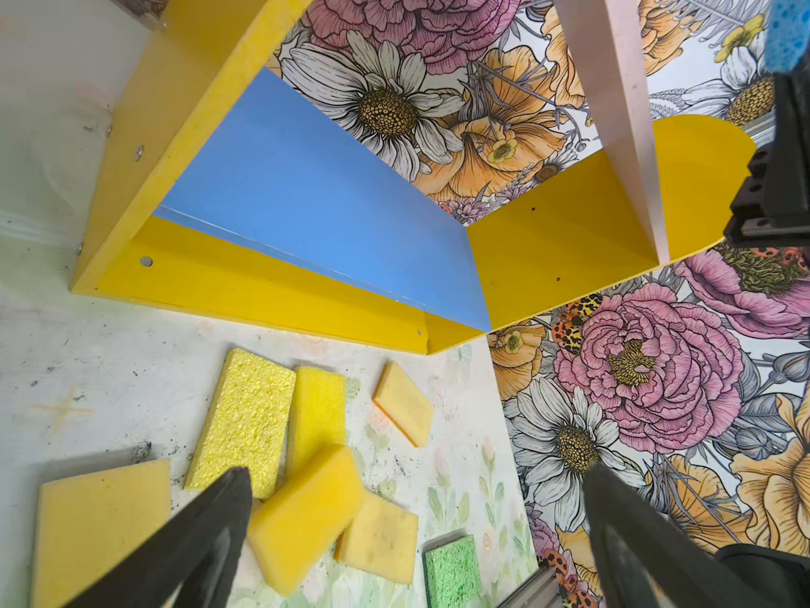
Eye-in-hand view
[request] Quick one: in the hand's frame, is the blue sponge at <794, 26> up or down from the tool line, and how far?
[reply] up by 120 millimetres
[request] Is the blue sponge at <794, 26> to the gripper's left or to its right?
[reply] right
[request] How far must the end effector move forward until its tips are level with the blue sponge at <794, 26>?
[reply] roughly 133 millimetres
